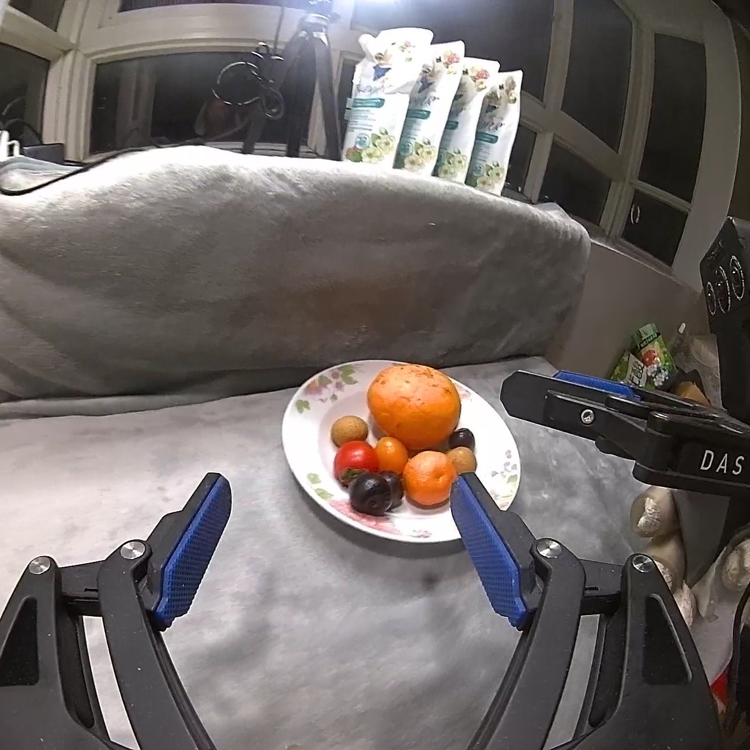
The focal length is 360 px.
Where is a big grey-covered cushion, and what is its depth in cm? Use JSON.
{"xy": [233, 266], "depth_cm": 22.8}
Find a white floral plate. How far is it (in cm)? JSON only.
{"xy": [498, 479], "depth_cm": 23.8}
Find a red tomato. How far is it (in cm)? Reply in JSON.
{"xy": [355, 460], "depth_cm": 23.2}
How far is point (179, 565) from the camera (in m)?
0.072
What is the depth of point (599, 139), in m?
1.020
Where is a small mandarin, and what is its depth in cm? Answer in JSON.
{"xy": [429, 477], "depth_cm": 22.3}
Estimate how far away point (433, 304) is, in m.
0.330
